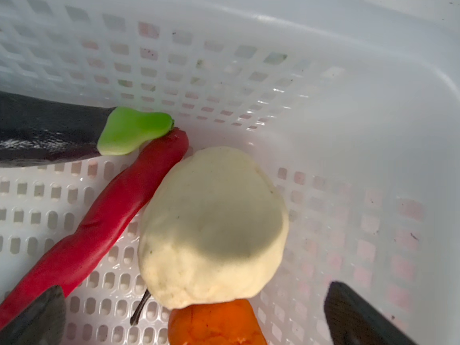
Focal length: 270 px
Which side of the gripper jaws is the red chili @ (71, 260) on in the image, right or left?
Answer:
Left.
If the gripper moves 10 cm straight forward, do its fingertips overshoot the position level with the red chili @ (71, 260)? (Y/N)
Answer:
Y.
